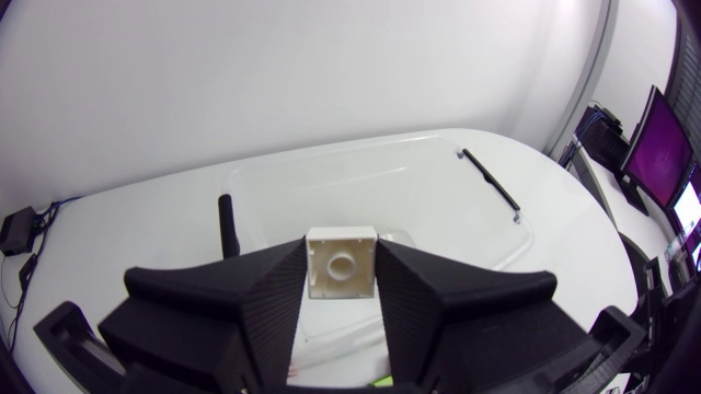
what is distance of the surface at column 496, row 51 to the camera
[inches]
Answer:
The surface at column 496, row 51 sits about 22.1 inches away.
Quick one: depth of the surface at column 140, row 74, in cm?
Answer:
It's 30.3 centimetres away.
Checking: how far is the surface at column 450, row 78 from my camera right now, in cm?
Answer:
Close to 57.8 centimetres.
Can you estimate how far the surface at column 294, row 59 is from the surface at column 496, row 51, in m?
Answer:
They're about 0.590 metres apart.
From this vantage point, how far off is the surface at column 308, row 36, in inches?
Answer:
It's about 15.6 inches away.
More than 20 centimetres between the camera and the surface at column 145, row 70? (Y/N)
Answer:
Y
